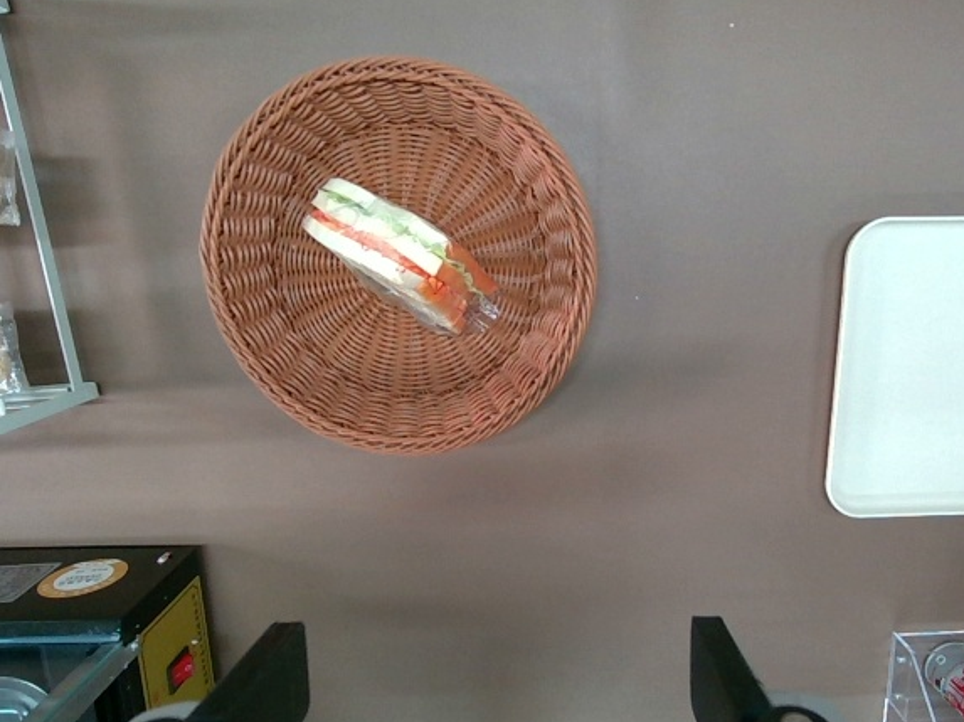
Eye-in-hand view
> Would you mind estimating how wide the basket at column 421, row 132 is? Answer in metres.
0.294
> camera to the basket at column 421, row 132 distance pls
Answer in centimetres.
50.8
